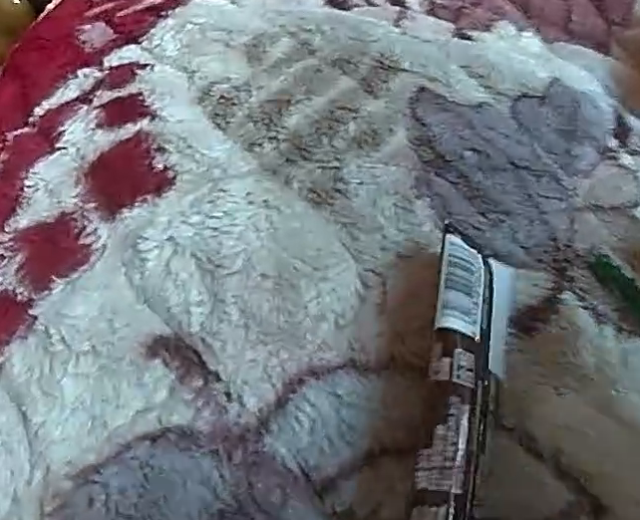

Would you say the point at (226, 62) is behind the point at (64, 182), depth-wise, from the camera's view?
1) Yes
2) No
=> 1
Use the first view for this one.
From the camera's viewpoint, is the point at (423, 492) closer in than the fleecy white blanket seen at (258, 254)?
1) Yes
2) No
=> 1
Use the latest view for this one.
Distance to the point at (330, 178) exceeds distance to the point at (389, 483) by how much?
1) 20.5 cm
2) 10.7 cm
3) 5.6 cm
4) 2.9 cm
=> 3
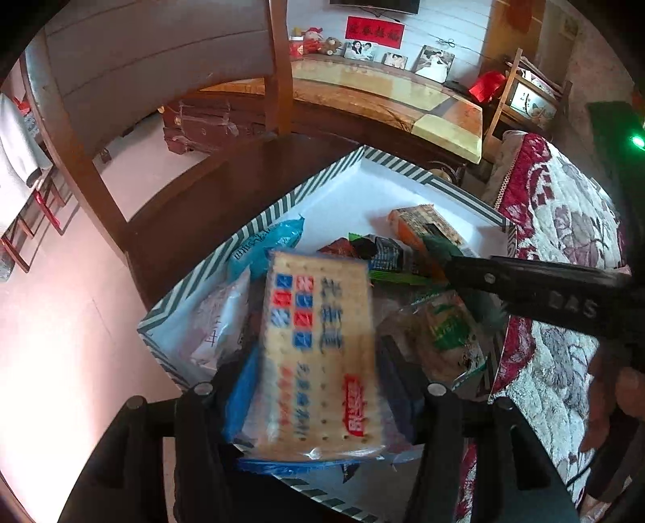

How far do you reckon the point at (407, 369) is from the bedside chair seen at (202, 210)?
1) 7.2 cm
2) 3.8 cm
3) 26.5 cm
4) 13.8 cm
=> 3
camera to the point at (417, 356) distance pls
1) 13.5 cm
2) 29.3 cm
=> 1
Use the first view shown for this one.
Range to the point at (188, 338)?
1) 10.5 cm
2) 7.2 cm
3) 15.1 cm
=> 3
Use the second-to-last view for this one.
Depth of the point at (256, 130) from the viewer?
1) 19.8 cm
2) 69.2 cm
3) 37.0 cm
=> 1
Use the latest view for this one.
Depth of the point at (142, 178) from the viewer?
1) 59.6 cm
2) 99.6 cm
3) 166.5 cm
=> 2
